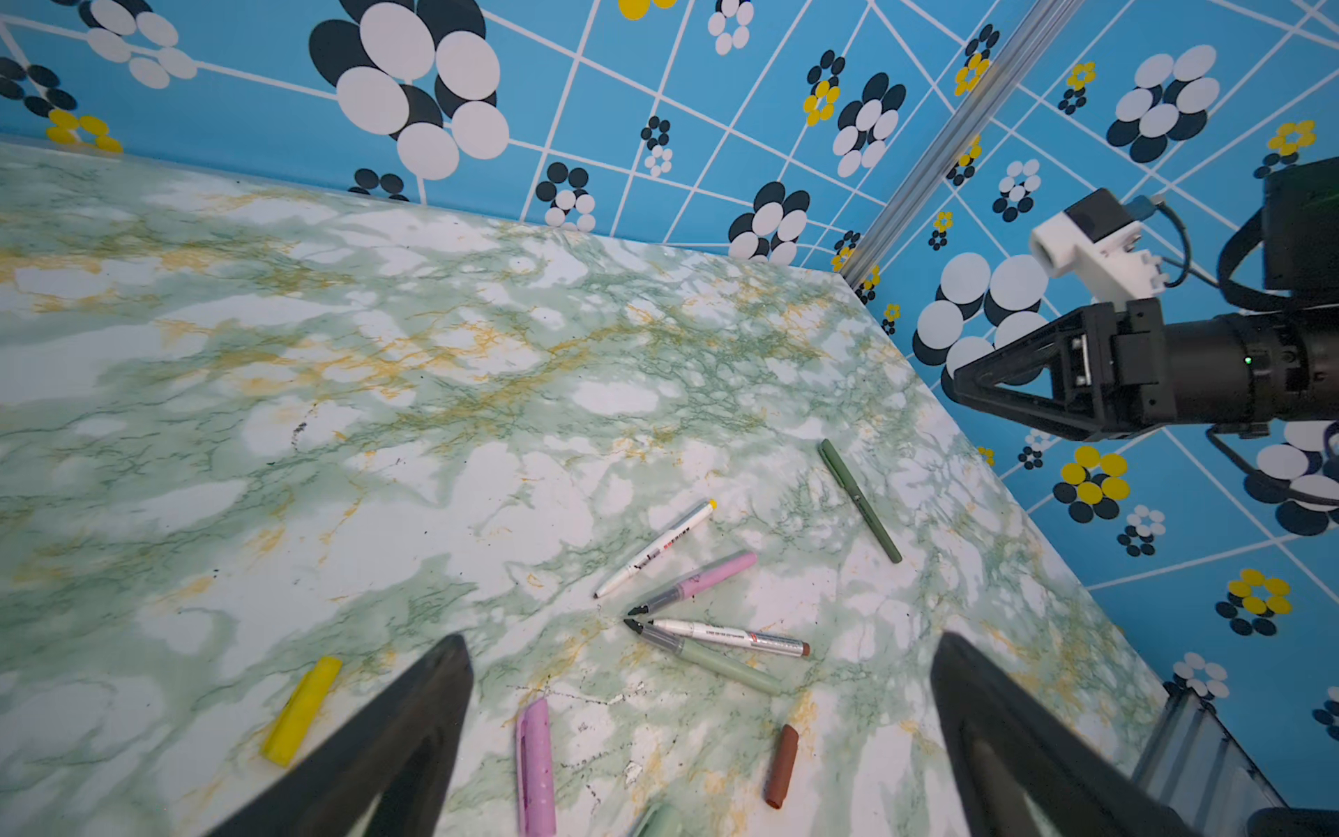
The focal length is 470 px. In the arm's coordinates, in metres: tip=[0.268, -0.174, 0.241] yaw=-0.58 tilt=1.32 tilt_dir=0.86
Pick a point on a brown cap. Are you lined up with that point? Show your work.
Brown cap: pixel (783, 762)
Going straight down, the gripper lands at: (491, 821)
Error right in the image: about 0.170 m
Error up in the image: about 0.034 m
Image right, in the arm's axes = (cos(yaw), sin(yaw)) = (cos(-0.58), sin(-0.58)) = (0.836, -0.548)
Image up, in the arm's axes = (-sin(yaw), cos(yaw)) = (0.548, 0.836)
Move = error right * image right + error up * image up = 0.170 * (0.836, -0.548) + 0.034 * (0.548, 0.836) = (0.161, -0.065) m
New position = tip + move = (0.268, -0.174) + (0.161, -0.065) = (0.429, -0.239) m
Distance to move = sqrt(0.161^2 + (-0.065)^2) = 0.174 m
Lined up (within 0.02 m)? 0.174 >= 0.02, so no
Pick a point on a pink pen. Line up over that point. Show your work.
Pink pen: pixel (713, 573)
Going straight down, the gripper lands at: (491, 821)
Error right in the image: about 0.123 m
Error up in the image: about 0.142 m
Image right, in the arm's axes = (cos(yaw), sin(yaw)) = (cos(-0.58), sin(-0.58)) = (0.836, -0.548)
Image up, in the arm's axes = (-sin(yaw), cos(yaw)) = (0.548, 0.836)
Move = error right * image right + error up * image up = 0.123 * (0.836, -0.548) + 0.142 * (0.548, 0.836) = (0.181, 0.051) m
New position = tip + move = (0.268, -0.174) + (0.181, 0.051) = (0.449, -0.123) m
Distance to move = sqrt(0.181^2 + 0.051^2) = 0.188 m
Lined up to begin with (within 0.02 m)? 0.188 >= 0.02, so no
